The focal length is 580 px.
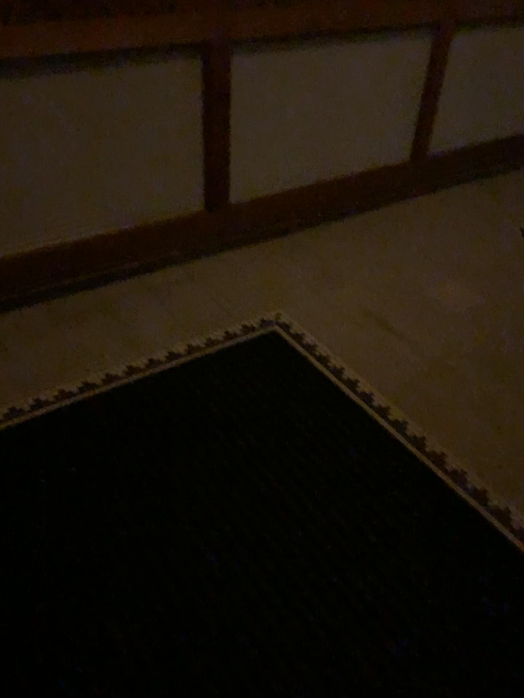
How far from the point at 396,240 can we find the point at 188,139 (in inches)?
44.4

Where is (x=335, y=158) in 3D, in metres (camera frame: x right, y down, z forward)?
(0.37, -0.92, 2.91)

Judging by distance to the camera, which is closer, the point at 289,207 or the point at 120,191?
the point at 120,191

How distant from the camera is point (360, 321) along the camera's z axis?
2.28 m

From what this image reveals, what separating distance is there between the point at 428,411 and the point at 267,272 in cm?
99

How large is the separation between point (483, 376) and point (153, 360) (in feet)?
3.84

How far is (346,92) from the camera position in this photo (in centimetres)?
272

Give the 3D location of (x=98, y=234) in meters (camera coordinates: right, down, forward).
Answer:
(-0.66, -0.44, 2.36)

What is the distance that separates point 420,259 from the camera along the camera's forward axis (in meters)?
2.72

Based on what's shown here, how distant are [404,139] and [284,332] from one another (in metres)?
1.52

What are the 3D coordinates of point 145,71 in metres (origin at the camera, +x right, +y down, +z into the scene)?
(-0.42, -0.99, 2.12)

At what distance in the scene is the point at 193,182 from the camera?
8.18 ft

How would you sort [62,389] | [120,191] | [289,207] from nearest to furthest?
1. [62,389]
2. [120,191]
3. [289,207]

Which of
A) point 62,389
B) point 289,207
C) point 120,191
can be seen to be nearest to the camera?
point 62,389

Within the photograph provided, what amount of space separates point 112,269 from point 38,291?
0.31 metres

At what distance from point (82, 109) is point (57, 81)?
122 millimetres

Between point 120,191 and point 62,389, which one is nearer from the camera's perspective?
point 62,389

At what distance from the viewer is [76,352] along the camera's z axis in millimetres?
2064

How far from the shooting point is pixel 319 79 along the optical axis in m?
2.59

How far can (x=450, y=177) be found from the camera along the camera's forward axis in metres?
3.40

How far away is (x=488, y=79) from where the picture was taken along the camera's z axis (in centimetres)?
328

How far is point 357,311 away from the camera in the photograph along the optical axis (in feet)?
7.69
